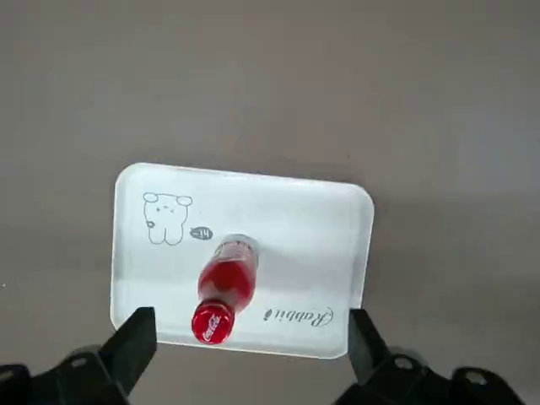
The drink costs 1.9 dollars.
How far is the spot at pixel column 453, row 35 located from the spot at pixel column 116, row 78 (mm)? Looks like 393 mm.
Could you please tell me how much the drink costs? The drink costs 1.9 dollars.
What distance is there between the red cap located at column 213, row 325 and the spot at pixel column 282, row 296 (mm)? It comes to 196 mm.
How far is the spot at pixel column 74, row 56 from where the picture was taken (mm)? The depth is 375 mm.
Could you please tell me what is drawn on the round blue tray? The tray is white and rectangular; it has a cartoon animal.
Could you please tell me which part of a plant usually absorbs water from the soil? The roots.
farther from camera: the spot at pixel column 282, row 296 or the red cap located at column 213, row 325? The spot at pixel column 282, row 296 is the farther one.
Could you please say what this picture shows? A small red bottle lies on a white rectangular tray, with two black gripper fingers at the bottom of the view.
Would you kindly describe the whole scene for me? A white tray with rounded corners rests on a plain greyish-brown surface, decorated with a simple animal drawing and some cursive lettering. A red bottle with a red cap lies on it. Two dark gripper fingers reach in from the lower corners.
